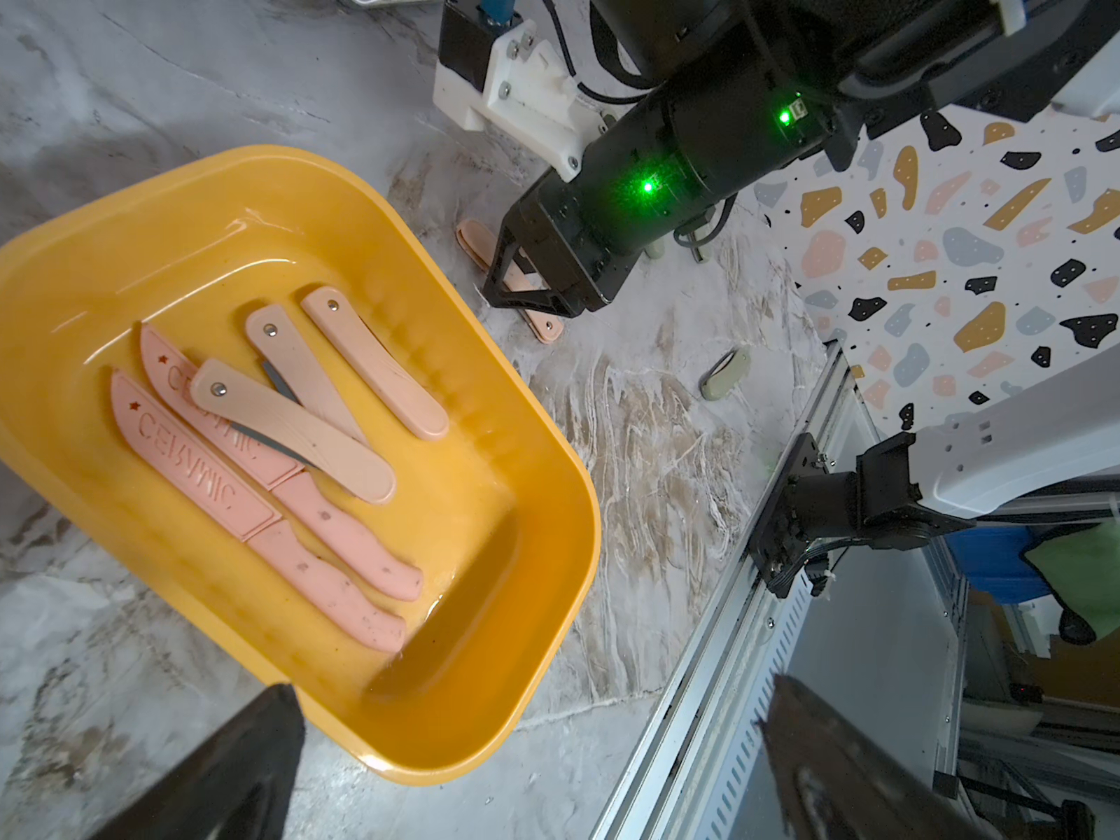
- I need the width of the yellow tub. Report lengths in centimetres. Just the number.
= 16.2
- depth from camera for the salmon-pink knife seen at (263, 462)
Report lengths in centimetres. Just the number.
= 22.1
